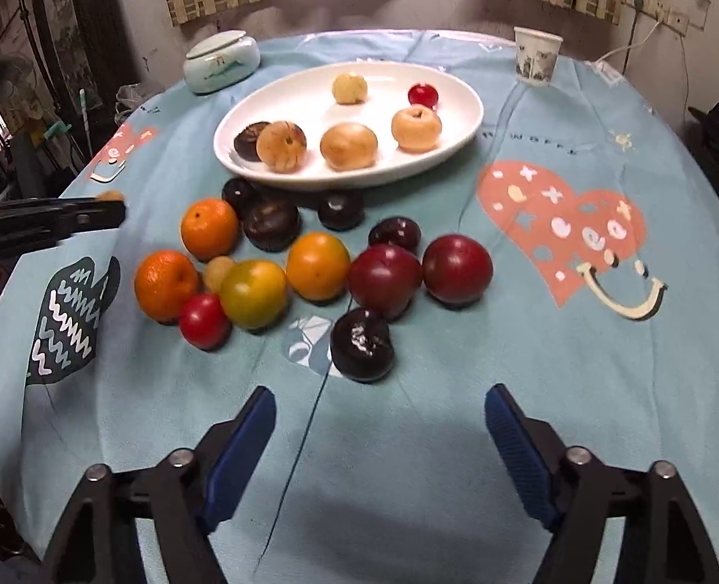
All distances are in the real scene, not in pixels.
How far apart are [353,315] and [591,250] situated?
179mm

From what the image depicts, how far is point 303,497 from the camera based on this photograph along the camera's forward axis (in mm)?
138

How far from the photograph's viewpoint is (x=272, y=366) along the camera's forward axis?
0.591ft

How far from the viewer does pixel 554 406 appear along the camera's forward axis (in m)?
0.15

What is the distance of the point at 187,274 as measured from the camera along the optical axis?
7.65 inches

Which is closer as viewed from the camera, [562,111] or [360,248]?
[360,248]

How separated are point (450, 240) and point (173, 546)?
0.17 meters

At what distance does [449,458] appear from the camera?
0.468 ft

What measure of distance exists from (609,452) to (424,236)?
7.08 inches

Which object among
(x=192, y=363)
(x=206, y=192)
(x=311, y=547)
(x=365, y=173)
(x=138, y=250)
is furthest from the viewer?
(x=206, y=192)

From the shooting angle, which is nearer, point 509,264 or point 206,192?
point 509,264

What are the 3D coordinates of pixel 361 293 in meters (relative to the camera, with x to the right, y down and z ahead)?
(0.001, 0.001, 0.172)

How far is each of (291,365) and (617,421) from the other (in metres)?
0.19

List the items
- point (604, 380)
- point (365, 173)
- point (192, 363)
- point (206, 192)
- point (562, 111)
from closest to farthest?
point (604, 380)
point (192, 363)
point (365, 173)
point (206, 192)
point (562, 111)

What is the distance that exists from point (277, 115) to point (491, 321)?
311 mm

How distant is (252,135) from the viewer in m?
0.26

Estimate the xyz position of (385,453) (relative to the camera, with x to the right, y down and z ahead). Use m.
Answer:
(0.012, 0.079, 0.148)

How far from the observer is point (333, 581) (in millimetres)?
111

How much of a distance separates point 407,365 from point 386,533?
0.09 metres

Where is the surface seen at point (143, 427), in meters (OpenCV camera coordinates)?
(-0.137, 0.082, 0.162)

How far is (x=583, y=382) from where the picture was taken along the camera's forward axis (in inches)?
5.94

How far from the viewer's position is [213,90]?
43.6 cm
